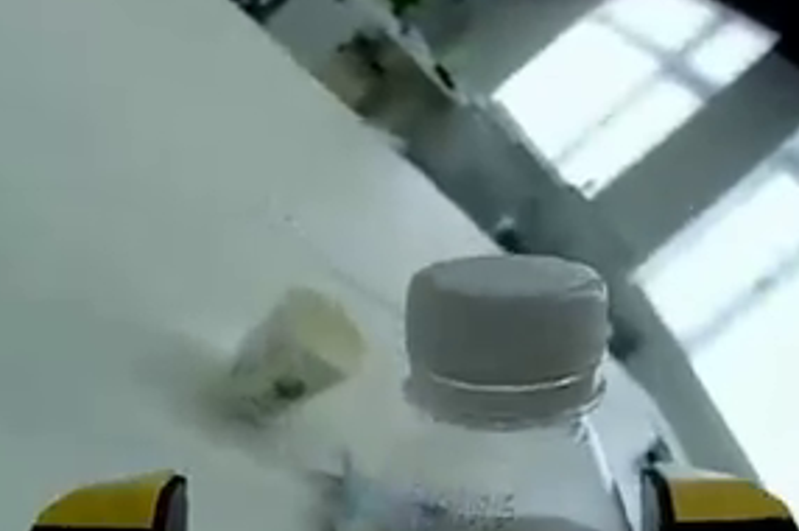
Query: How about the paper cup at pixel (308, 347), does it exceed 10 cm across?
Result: no
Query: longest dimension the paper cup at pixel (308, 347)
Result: around 10.0 cm
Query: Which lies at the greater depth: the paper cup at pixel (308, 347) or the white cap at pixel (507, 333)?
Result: the paper cup
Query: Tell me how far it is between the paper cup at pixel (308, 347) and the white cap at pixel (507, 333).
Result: around 28.1 cm
